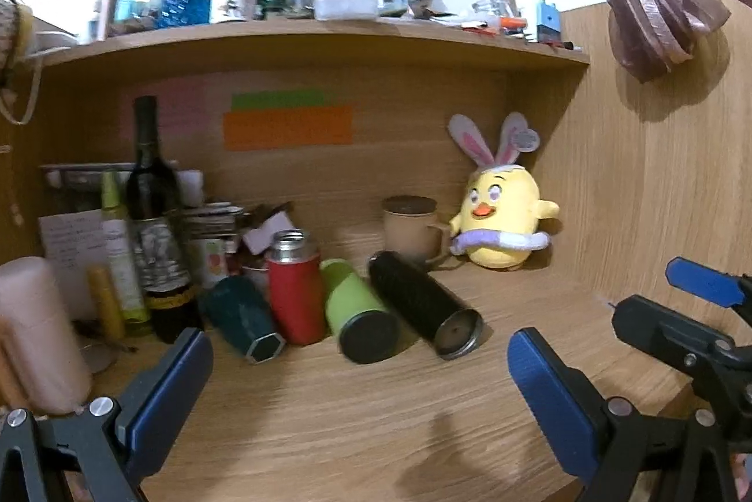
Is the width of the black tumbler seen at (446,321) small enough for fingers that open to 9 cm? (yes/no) yes
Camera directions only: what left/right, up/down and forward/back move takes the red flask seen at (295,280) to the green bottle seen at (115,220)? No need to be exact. 22 cm left, 7 cm up and 2 cm back
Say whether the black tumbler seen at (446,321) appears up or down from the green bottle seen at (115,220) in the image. down
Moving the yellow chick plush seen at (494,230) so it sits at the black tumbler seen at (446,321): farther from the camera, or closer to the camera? closer
